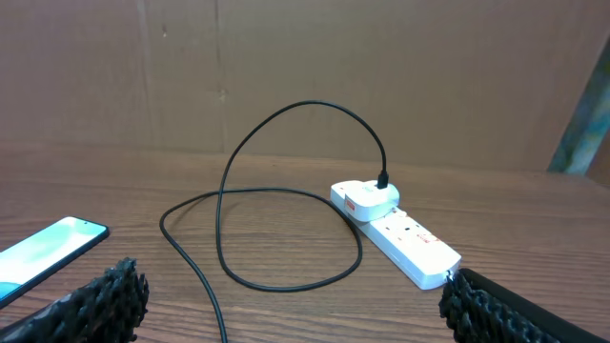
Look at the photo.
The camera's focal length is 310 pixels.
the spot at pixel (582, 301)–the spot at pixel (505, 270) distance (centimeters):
7.1
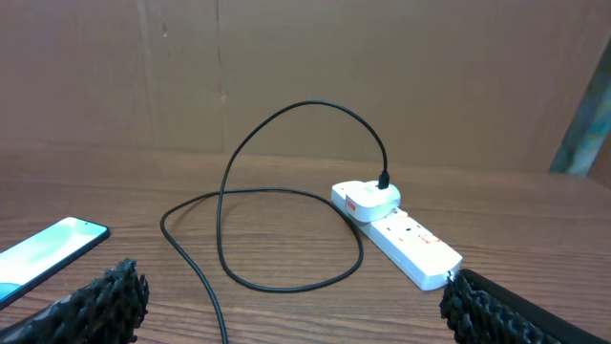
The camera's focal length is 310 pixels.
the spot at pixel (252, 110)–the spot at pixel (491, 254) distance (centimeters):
45.7
